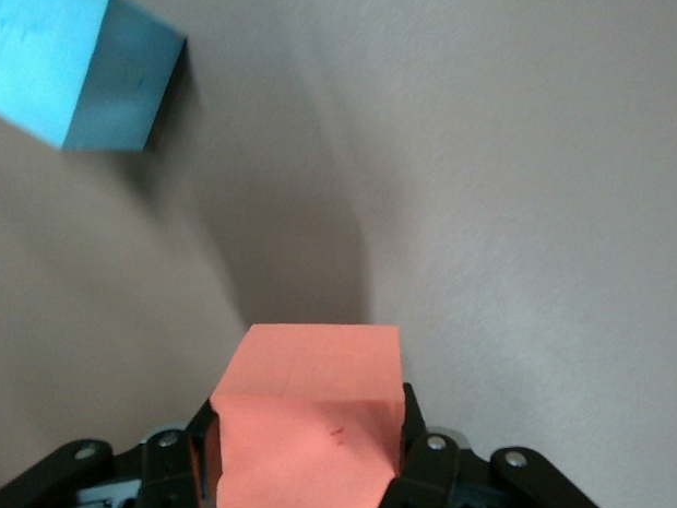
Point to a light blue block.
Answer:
(76, 66)

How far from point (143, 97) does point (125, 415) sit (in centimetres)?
19.0

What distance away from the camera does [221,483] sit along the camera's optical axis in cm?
13.2

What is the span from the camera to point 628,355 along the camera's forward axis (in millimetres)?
215

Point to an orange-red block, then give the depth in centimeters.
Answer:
(311, 394), 12.6 centimeters

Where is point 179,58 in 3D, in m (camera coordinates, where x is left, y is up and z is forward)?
(0.078, 0.096, 0.208)

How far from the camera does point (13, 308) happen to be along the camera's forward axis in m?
0.254

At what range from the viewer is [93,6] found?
0.495 feet

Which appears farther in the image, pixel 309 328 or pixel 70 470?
pixel 309 328

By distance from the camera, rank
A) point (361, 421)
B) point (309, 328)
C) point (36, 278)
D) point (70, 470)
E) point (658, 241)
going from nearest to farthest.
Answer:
point (70, 470) < point (361, 421) < point (309, 328) < point (658, 241) < point (36, 278)

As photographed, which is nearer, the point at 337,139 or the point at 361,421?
the point at 361,421

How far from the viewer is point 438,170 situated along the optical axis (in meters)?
0.205

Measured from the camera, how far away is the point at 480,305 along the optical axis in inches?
8.60

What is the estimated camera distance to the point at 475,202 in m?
0.207

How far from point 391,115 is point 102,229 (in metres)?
0.168

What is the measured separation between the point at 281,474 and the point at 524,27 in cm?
20.4

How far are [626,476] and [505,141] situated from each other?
7.77 inches

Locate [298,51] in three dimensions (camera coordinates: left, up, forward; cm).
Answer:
(1.9, 9.6, 20.0)

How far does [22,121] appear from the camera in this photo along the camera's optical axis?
16.4cm
